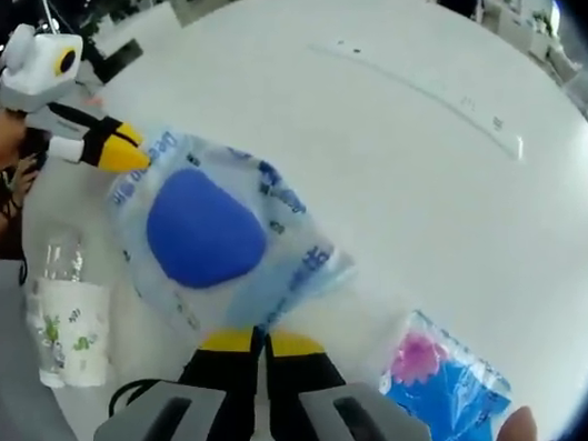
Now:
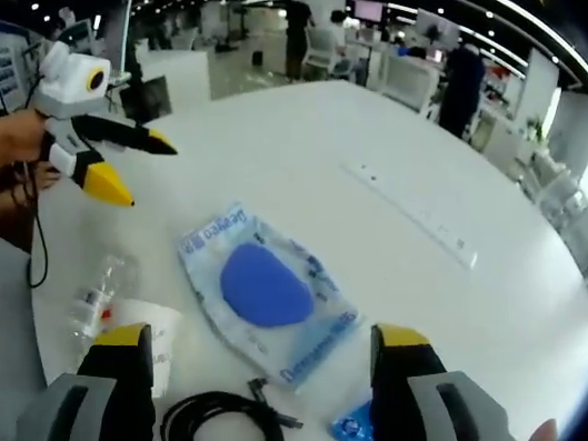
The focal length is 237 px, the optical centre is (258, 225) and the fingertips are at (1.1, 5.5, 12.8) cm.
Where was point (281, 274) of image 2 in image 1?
[219, 204]
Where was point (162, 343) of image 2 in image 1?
[80, 324]
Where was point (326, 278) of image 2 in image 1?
[284, 192]
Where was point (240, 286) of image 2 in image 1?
[169, 233]
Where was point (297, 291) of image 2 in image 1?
[241, 225]
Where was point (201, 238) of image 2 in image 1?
[130, 182]
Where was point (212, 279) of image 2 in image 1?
[139, 231]
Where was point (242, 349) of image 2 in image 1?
[170, 323]
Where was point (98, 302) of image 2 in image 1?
[41, 290]
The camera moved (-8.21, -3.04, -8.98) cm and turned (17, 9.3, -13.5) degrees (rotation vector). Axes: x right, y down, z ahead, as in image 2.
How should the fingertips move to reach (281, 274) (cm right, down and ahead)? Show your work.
Match in image 1: (219, 204)
Lens distortion: small
With the camera's turn undone = (219, 204) rotated by (-17, -9.3, 13.5) degrees = (175, 261)
Shift in x = 175 − 281 = -106 px
Pixels from centre = 175 − 258 = -83 px
Depth = (focal length × move right − pixels from centre × move ahead) ÷ shift = (237 × (-8.21) − (-83) × (-8.98)) ÷ (-106) = (-1945.77 − 745.34) ÷ (-106) = -2691.11 ÷ (-106) = 25.4 cm
Right of the camera = (x − centre x) × depth ÷ focal length = (281 − 258) × 25.4 ÷ 237 = 2.5 cm
Down from the camera = (y − centre y) × depth ÷ focal length = (274 − 225) × 25.4 ÷ 237 = 5.3 cm
Offset = (right, down, depth) − fingertips = (2.5, 5.3, 25.4) − (1.1, 5.5, 12.8) = (1.4, -0.2, 12.6) cm
Between the fingers? no
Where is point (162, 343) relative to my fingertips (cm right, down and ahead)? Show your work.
Match in image 1: (80, 324)
Lens distortion: too large to triangulate
Estimated depth ≈ 16.8 cm
Right of the camera ≈ -8.0 cm
Down from the camera ≈ 9.8 cm
Offset = (right, down, depth) − fingertips = (-8.0, 9.8, 16.8) − (1.1, 5.5, 12.8) = (-9.1, 4.3, 4.0) cm
Between the fingers? no
